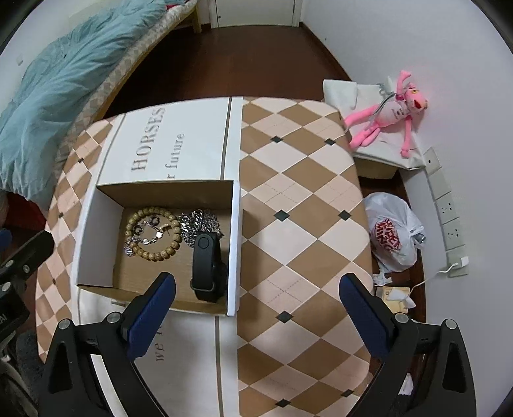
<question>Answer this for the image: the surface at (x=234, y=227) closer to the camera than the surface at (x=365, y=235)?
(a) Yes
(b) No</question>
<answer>a</answer>
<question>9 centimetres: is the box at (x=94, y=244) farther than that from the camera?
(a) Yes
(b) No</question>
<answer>a</answer>
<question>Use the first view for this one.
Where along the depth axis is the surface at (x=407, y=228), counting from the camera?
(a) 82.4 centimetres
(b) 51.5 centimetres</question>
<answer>b</answer>
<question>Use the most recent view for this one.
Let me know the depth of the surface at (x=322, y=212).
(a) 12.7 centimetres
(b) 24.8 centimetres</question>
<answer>b</answer>
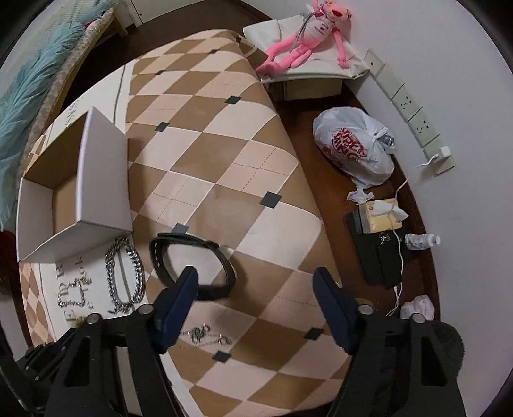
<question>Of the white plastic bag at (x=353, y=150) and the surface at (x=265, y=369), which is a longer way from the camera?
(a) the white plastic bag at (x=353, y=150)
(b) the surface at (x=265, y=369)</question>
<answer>a</answer>
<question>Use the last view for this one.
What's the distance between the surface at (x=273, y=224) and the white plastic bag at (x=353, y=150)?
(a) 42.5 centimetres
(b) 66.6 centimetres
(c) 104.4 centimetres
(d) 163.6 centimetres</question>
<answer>a</answer>
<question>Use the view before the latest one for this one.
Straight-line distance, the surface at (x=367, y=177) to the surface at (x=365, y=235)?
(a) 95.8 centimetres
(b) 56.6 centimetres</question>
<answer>b</answer>
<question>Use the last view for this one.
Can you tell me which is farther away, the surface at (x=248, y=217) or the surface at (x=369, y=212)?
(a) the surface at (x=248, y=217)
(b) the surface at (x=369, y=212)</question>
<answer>b</answer>
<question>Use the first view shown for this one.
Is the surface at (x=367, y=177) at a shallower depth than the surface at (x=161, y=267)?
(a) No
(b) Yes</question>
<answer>a</answer>
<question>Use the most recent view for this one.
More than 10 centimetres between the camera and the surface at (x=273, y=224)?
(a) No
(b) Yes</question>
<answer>b</answer>
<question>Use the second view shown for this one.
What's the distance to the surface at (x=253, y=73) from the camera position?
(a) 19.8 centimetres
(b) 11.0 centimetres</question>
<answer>a</answer>
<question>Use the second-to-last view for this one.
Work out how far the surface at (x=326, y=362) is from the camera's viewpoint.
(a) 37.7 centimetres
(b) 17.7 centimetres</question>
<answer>b</answer>
